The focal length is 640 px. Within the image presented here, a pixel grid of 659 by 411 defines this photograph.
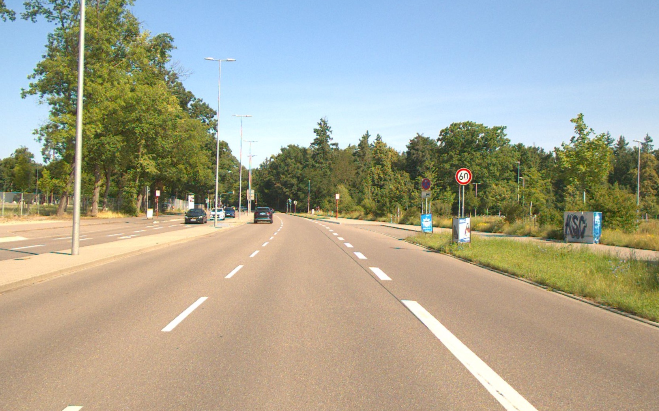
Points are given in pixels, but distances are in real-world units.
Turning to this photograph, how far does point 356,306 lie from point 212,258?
9.79 m

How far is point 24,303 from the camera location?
33.1 ft

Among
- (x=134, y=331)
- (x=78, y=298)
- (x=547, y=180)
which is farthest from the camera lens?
(x=547, y=180)

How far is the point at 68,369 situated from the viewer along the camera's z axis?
6.07 metres

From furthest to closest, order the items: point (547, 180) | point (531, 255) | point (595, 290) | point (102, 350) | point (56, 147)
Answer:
point (56, 147)
point (547, 180)
point (531, 255)
point (595, 290)
point (102, 350)

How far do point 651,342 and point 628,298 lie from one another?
2.68 m

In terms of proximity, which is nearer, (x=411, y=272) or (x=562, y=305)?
(x=562, y=305)

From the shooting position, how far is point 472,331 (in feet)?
27.0

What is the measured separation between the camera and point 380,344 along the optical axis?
7276mm

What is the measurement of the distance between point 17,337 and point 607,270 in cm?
1260

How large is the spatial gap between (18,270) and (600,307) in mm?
11772

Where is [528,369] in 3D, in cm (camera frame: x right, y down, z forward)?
(199, 156, 634)

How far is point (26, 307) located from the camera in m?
9.64

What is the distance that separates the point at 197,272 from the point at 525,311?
7937mm

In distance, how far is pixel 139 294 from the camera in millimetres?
11072

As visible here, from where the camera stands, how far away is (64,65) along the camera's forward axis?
5427 centimetres

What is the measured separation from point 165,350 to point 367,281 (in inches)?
284

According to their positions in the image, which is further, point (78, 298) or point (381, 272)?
point (381, 272)

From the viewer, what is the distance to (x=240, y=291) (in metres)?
11.7

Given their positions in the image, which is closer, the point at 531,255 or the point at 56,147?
the point at 531,255

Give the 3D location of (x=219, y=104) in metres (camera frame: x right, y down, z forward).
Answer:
(-8.37, -7.30, 48.41)

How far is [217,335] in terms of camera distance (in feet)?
25.3

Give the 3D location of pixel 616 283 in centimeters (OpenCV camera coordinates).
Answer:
(535, 140, 1184)
